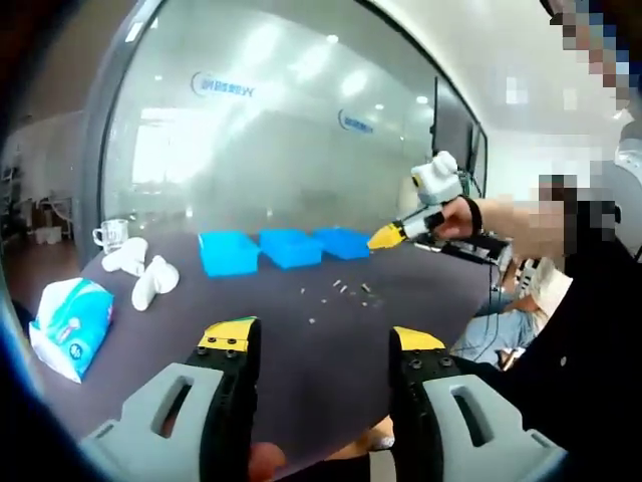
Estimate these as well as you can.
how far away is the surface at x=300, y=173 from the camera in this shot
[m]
roughly 0.827 m

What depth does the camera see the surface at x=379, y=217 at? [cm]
roughly 119.7 cm

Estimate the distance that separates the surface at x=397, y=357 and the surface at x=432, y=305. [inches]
roughly 13.1 in

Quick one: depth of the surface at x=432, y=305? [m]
roughly 0.353 m

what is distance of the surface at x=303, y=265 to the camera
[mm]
roughly 498 mm

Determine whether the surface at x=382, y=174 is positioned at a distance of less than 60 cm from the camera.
no

